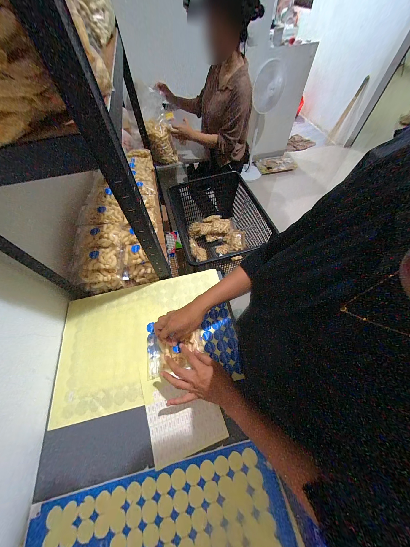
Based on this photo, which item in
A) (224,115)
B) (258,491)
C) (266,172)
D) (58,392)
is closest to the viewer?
(258,491)

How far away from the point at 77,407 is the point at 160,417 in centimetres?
20.0

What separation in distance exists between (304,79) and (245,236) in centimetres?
202.1

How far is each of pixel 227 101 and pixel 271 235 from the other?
716 millimetres

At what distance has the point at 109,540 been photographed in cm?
33.1

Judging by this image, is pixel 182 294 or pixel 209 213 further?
pixel 209 213

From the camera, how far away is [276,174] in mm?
2052

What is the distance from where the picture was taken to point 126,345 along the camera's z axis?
0.50 meters

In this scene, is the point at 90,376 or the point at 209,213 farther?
the point at 209,213

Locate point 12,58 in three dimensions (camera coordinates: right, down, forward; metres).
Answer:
(-0.189, -0.210, 0.175)

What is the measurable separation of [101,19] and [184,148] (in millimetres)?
627

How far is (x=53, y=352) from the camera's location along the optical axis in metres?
0.48

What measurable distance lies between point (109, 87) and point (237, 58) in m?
0.83

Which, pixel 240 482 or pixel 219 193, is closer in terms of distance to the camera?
pixel 240 482

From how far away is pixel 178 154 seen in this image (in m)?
1.06

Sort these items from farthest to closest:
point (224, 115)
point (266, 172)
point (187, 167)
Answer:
point (266, 172)
point (187, 167)
point (224, 115)

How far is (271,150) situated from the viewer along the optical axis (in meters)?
2.21

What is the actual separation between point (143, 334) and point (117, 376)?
113 millimetres

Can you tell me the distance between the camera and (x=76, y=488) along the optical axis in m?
0.36

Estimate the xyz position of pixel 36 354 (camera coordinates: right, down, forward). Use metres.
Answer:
(-0.416, 0.199, 0.444)

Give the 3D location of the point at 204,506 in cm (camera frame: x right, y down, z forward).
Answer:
(-0.2, 43.5, 34.3)

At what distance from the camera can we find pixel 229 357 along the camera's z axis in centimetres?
46.9

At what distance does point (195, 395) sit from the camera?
1.272ft
